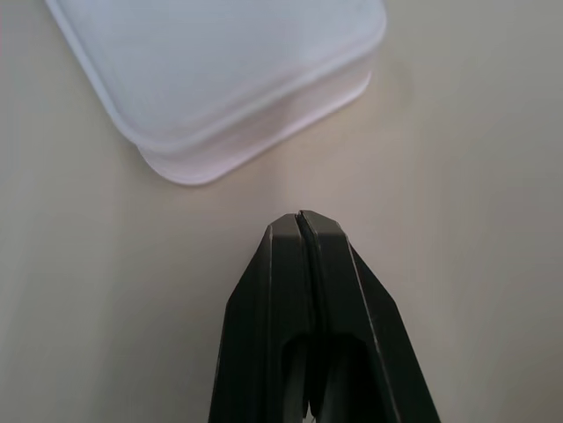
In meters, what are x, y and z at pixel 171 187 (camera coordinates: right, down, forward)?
(-0.033, -0.008, 0.110)

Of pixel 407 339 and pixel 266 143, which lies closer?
pixel 407 339

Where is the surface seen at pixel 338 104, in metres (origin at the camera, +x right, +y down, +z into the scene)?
(0.021, -0.036, 0.116)

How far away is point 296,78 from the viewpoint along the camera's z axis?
9.9cm

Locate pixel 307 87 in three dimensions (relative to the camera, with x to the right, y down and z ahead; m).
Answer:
(0.009, -0.037, 0.103)

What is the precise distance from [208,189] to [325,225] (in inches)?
1.83

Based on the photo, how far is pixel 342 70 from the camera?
105mm

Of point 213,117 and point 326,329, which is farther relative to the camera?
point 213,117

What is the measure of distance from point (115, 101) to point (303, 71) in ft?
0.180

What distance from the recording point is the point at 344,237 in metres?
0.072

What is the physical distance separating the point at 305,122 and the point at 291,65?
0.020 m

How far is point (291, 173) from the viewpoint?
11.0cm

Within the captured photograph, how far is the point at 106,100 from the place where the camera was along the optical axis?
0.101 meters

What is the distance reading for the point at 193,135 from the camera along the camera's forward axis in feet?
0.310

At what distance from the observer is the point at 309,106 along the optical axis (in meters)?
0.110

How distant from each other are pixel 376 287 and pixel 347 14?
0.084 meters

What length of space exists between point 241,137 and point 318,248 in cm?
4.9

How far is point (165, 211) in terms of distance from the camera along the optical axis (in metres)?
0.107

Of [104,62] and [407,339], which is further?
[104,62]

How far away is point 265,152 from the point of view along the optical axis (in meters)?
0.113

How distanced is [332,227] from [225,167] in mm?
47
